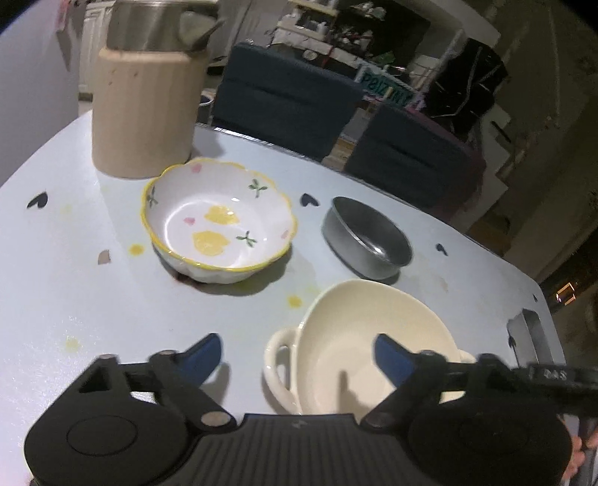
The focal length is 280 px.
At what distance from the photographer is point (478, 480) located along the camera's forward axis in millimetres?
33

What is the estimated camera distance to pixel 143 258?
0.759ft

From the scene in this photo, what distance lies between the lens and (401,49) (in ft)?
4.733

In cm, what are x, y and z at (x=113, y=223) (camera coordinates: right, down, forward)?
(-18.9, -5.1, 23.7)

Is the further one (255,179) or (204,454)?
(255,179)

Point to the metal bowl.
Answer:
(364, 237)

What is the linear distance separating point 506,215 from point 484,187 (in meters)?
0.757

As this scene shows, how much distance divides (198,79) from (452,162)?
31.89 inches

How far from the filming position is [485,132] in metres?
1.499

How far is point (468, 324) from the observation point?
1.197 ft

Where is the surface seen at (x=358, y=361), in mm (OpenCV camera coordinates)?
(57, 83, 249)

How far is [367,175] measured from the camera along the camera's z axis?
81.6 centimetres

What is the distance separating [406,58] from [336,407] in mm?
2273

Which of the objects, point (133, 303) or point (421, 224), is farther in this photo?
point (421, 224)

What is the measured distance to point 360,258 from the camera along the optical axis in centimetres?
30.4

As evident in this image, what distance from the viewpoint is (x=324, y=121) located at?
2.288ft

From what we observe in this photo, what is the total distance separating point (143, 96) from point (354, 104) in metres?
0.607

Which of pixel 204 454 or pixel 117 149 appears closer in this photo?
pixel 204 454
